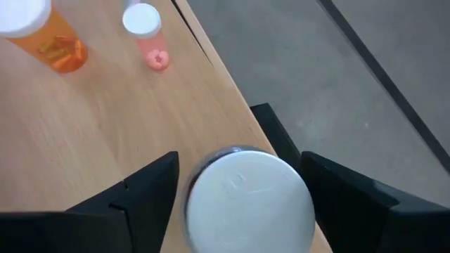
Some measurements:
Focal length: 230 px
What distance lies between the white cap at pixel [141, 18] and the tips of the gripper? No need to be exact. around 13 cm
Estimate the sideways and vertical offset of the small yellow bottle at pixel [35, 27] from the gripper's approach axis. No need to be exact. left: 14 cm, up: 6 cm
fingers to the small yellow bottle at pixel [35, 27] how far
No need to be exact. around 17 cm
